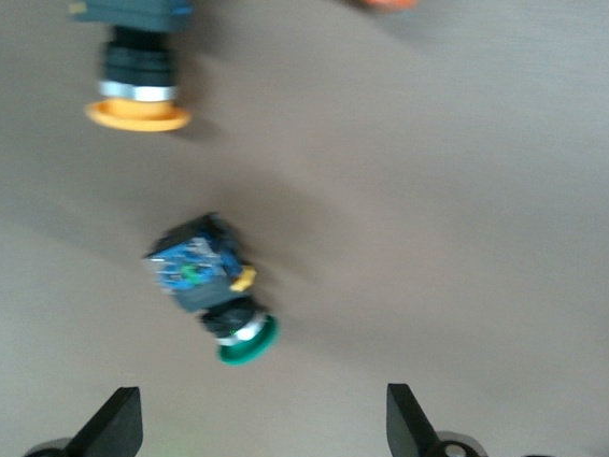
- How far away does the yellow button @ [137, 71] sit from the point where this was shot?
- About 15.9 cm.
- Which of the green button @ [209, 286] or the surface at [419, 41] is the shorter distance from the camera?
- The surface at [419, 41].
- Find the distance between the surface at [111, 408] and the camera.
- About 12.9 cm.
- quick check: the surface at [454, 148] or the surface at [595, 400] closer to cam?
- The surface at [454, 148].
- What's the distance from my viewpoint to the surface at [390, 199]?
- About 20.9 cm.
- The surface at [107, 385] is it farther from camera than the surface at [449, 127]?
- Yes.
